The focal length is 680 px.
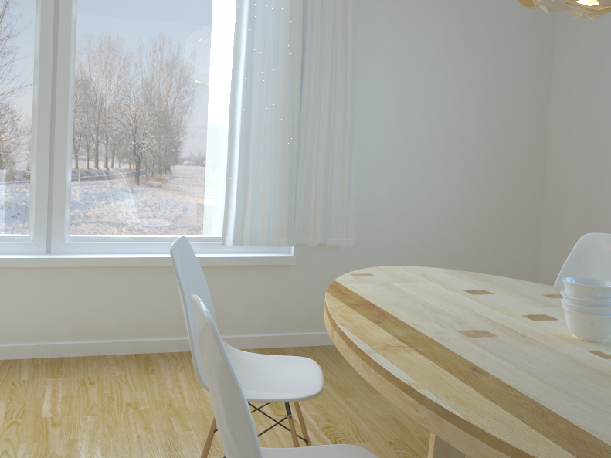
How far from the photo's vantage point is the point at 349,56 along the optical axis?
12.7ft

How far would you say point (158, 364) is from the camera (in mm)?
3656

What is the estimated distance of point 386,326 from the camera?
197 centimetres

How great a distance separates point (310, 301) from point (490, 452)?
2.82m

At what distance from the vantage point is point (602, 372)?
169cm

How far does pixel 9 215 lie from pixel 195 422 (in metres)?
1.52

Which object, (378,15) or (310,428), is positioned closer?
(310,428)

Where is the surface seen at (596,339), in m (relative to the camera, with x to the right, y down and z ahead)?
(0.79, 0.30, 1.93)

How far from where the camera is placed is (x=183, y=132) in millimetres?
3800

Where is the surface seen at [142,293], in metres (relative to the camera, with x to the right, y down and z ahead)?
(-0.90, 0.35, 3.77)

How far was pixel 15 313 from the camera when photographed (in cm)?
357

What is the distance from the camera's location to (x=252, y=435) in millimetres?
1302

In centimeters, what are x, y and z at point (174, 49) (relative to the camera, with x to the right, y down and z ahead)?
(-73, -100, 371)

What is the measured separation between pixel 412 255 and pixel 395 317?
2.25 metres

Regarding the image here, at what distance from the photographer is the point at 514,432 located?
132cm

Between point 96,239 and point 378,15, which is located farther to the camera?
point 378,15

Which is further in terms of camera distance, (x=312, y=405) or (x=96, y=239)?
(x=96, y=239)

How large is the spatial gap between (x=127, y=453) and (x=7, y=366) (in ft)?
3.85

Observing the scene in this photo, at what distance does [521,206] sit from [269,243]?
1.73 meters

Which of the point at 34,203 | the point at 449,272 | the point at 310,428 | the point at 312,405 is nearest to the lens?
the point at 449,272

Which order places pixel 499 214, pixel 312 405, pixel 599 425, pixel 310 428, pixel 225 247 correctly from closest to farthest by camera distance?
pixel 599 425 < pixel 310 428 < pixel 312 405 < pixel 225 247 < pixel 499 214

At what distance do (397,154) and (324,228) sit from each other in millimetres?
665

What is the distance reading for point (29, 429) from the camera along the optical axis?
281cm
